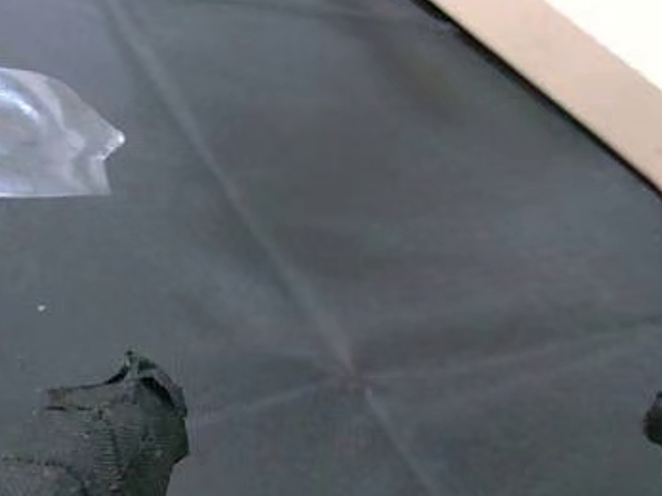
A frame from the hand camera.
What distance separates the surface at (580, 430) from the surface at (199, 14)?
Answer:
About 0.214 metres
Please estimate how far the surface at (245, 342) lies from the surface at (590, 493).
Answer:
About 0.093 metres
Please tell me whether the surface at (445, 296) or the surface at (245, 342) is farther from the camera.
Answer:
The surface at (445, 296)
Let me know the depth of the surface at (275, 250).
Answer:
About 0.217 metres
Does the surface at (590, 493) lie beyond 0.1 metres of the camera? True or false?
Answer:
True
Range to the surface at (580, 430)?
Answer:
About 0.199 metres
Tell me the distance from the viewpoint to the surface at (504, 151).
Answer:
About 0.315 metres
